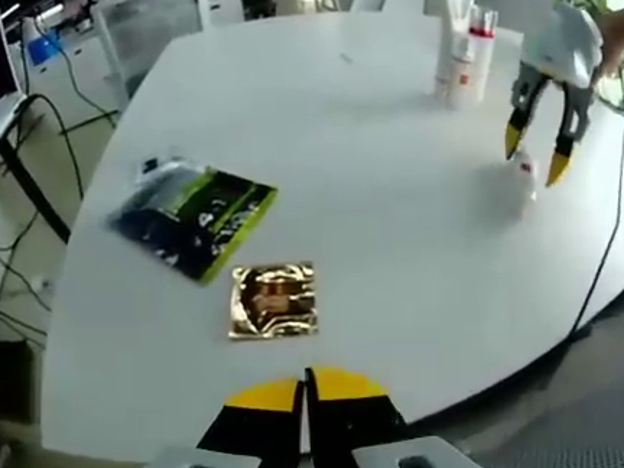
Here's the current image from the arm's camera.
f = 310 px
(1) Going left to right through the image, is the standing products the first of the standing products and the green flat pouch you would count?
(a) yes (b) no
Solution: b
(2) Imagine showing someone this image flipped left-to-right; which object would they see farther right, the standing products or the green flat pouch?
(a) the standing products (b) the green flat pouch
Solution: b
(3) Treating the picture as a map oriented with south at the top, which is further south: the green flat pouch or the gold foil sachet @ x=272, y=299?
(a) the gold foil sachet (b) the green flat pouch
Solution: b
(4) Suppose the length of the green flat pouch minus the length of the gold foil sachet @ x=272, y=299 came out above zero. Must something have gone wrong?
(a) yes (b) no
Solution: b
